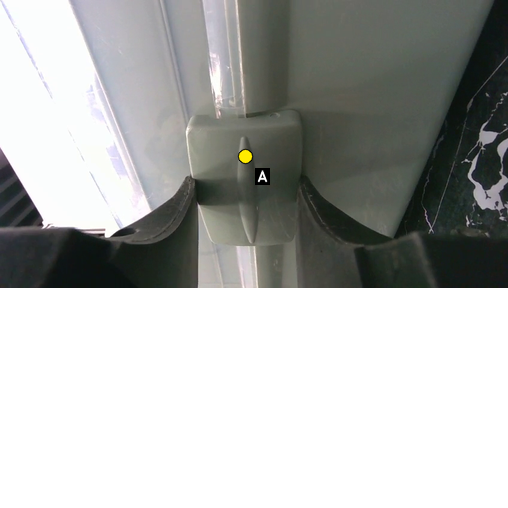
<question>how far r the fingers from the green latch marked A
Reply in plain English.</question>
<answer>Looks like 3.4 cm.</answer>
